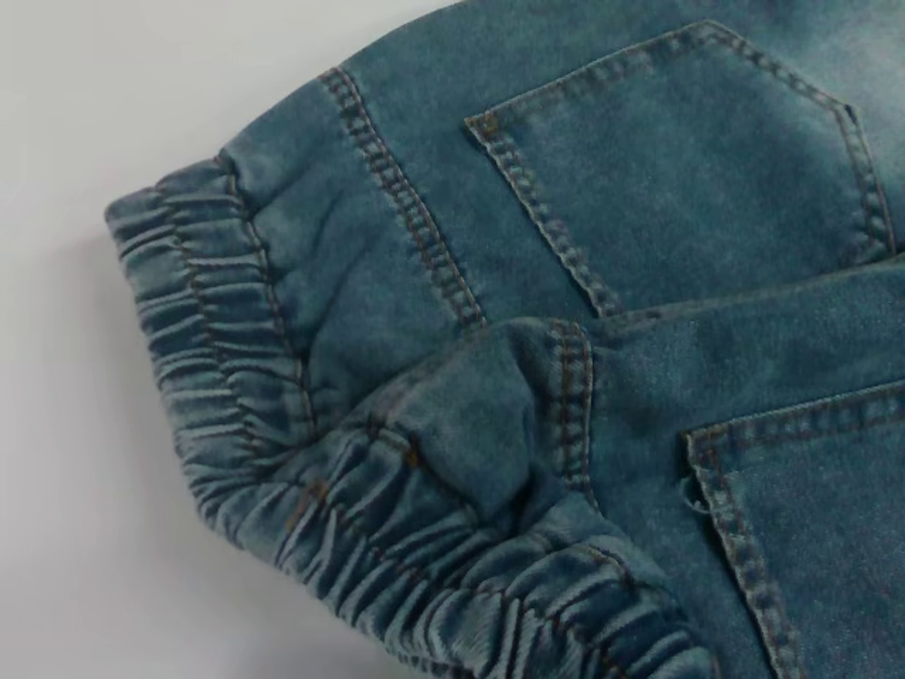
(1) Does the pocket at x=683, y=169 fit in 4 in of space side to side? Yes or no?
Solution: no
